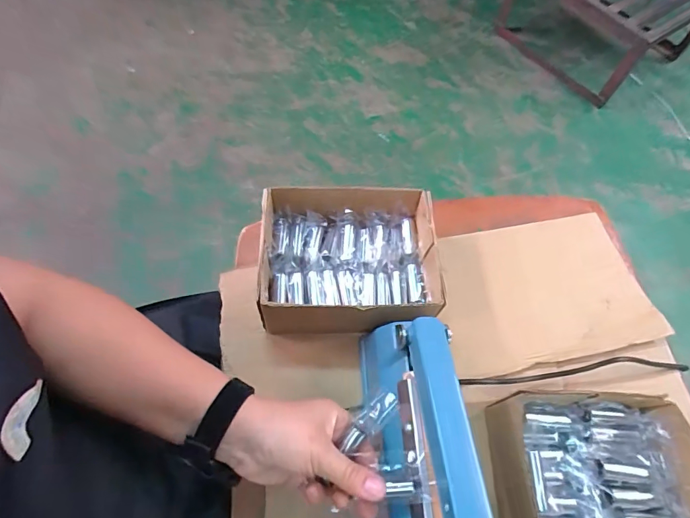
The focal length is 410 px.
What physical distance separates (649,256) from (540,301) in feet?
3.257

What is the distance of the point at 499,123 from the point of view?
1416 millimetres

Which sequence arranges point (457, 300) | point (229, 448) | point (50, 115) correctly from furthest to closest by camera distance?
point (50, 115) > point (457, 300) > point (229, 448)

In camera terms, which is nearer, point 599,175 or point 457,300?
point 457,300

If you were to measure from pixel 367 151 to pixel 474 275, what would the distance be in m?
0.902

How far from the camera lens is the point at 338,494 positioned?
1.046ft

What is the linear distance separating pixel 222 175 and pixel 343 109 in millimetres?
473

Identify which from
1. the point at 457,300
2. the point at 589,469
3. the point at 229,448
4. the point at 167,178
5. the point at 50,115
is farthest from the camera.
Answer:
the point at 50,115

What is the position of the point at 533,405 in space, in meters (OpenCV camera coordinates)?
(0.182, 0.141, 0.396)

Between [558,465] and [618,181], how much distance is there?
48.80 inches

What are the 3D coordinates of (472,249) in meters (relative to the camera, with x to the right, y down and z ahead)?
(0.167, -0.013, 0.538)

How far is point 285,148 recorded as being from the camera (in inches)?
52.57

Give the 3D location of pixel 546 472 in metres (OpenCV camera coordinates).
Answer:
(0.191, 0.202, 0.389)

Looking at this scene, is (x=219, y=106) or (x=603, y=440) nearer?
(x=603, y=440)

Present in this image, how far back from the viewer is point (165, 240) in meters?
1.148

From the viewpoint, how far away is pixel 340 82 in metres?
1.479

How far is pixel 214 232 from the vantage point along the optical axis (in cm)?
114.6

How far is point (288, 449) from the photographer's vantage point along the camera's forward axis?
31.0cm

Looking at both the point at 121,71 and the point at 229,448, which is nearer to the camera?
the point at 229,448

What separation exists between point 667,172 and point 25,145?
2.059 meters

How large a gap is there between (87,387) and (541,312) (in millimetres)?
478

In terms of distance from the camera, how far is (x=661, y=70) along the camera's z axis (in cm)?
156.7

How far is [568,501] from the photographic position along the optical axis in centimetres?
37.9
